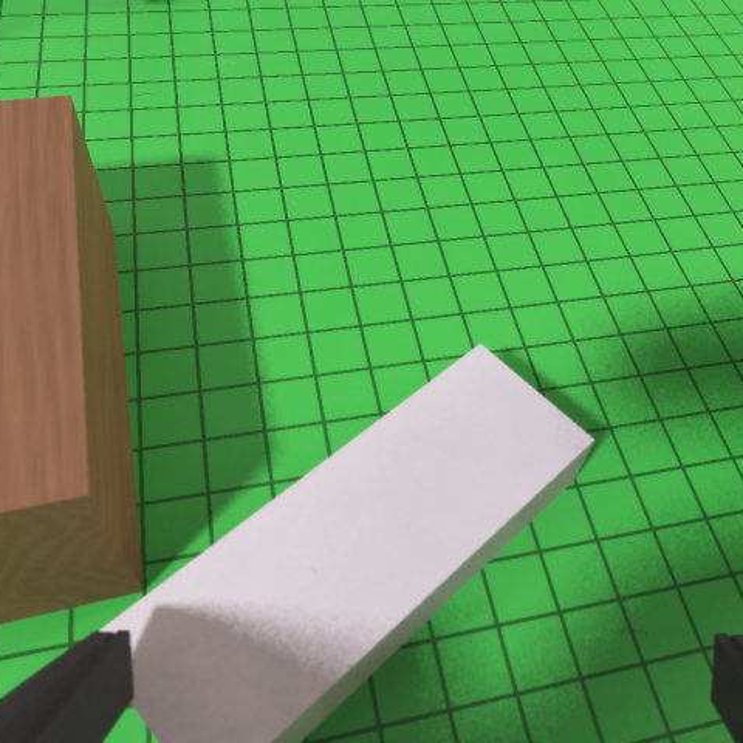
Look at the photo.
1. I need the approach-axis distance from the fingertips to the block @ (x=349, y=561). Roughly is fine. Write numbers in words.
two centimetres
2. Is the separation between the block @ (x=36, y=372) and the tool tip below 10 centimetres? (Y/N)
Y
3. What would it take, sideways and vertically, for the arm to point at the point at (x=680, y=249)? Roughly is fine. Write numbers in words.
right by seven centimetres / up by six centimetres
